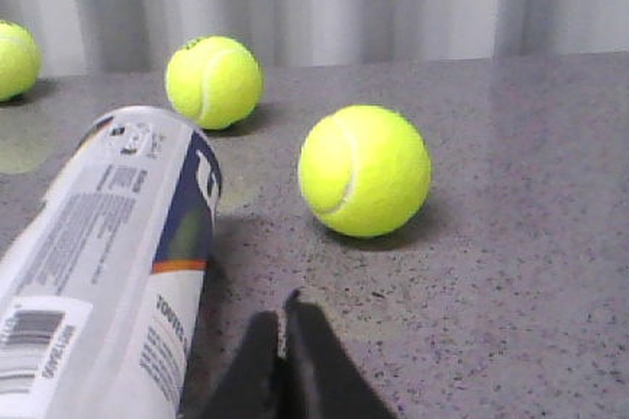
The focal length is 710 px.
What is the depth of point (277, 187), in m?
0.424
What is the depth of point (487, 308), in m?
0.310
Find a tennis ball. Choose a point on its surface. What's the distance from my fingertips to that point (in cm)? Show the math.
Where the fingertips would meet: pixel (291, 362), depth ≈ 11.7 cm
Tennis ball: pixel (363, 164), depth ≈ 33.3 cm
Forward = object depth - fingertip depth = 33.3 - 11.7 = 21.6 cm
Right of the fingertips ≈ 3.9 cm
Down from the fingertips ≈ -3.3 cm
Straight-line distance = sqrt(forward^2 + right^2 + down^2) = sqrt(21.6^2 + 3.9^2 + (-3.3)^2) = 22.2 cm
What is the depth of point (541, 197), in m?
0.400
